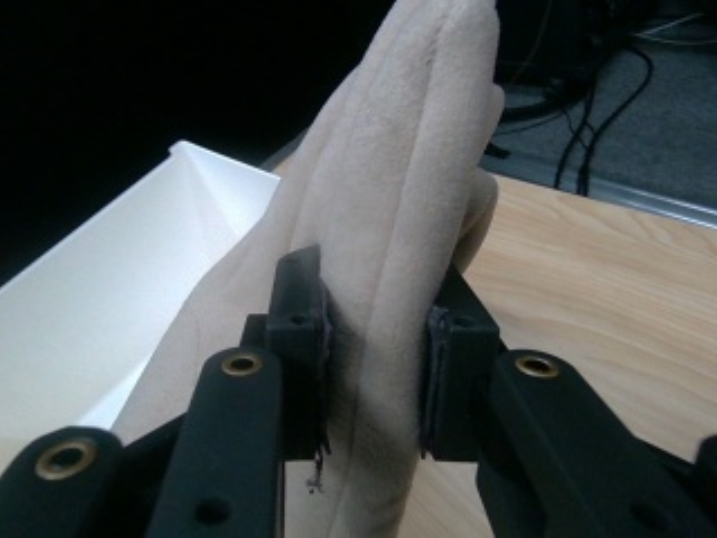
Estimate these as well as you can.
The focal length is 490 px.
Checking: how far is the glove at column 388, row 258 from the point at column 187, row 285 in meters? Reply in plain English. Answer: roughly 0.391 meters
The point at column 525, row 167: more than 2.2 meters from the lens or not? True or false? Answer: false
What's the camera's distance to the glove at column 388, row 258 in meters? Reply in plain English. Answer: That's 0.084 meters.
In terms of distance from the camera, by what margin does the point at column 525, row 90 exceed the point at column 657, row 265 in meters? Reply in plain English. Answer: Approximately 1.246 meters.
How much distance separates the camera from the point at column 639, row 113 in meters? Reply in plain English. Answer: Roughly 1.433 meters.
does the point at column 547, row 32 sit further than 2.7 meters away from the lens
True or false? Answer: false
